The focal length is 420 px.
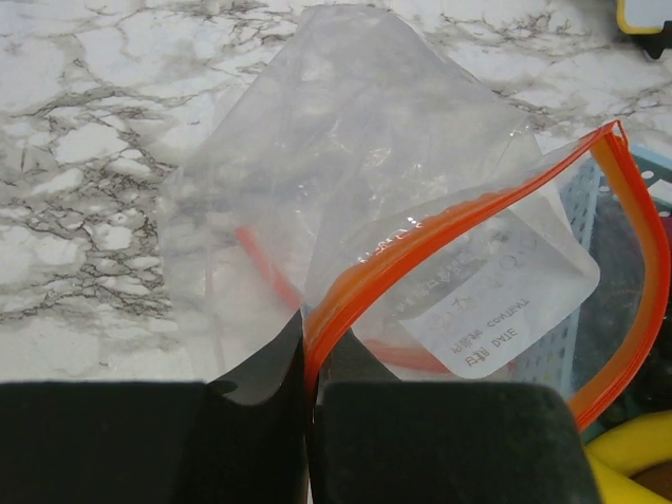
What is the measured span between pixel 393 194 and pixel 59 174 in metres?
0.28

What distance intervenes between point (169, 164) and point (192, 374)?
18.4 cm

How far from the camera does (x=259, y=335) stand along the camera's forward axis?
0.32 metres

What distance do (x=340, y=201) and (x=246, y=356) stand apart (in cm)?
14.4

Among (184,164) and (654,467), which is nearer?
(654,467)

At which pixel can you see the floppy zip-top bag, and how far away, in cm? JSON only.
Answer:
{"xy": [357, 136], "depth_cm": 37.0}

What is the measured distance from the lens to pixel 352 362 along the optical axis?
3.45 inches

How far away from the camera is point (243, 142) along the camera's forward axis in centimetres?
38.1

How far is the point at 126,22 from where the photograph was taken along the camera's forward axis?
16.65 inches

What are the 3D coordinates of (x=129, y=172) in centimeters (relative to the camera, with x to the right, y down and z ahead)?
(-17.8, -6.8, 35.8)

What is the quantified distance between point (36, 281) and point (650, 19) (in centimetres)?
68.9

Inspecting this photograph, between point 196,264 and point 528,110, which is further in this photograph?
point 528,110

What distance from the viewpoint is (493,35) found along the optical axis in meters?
0.49

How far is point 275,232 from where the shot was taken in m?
0.34

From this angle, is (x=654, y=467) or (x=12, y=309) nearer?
(x=654, y=467)

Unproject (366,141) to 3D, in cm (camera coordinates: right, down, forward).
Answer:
(2.7, -9.8, 36.7)

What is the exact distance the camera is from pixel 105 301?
0.31 m

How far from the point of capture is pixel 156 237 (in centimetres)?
34.0
